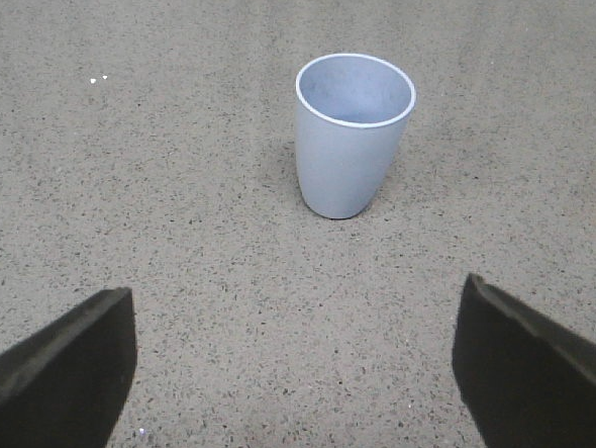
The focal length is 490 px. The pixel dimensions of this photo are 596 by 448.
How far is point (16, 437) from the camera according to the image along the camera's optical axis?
0.227ft

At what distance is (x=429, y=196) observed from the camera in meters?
0.41

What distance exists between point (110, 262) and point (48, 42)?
0.957 feet

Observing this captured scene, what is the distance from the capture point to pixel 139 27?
0.53m

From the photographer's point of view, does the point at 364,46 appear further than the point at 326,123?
Yes

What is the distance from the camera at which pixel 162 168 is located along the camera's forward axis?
15.95 inches

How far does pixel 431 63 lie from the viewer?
531 millimetres

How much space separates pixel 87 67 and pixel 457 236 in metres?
0.38

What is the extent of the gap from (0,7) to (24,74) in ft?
0.45

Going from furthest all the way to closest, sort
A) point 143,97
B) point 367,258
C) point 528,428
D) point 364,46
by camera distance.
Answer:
point 364,46 > point 143,97 > point 367,258 > point 528,428

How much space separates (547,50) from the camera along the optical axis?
0.56 metres

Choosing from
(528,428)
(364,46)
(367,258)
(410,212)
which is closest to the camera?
(528,428)

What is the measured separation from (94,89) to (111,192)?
13.5 centimetres

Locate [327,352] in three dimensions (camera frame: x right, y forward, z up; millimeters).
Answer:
(19, 317, -81)

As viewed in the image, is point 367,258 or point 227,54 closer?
point 367,258

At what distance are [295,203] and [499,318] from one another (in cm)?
30.3

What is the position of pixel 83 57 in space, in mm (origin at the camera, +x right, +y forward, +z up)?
(-215, 492, 167)

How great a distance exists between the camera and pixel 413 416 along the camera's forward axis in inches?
11.65

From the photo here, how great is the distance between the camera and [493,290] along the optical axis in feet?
0.33

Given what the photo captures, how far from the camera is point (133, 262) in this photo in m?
0.35

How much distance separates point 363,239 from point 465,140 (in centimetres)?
15.9

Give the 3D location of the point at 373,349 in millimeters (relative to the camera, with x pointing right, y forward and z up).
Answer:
(48, 320, -79)

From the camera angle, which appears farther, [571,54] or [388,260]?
[571,54]
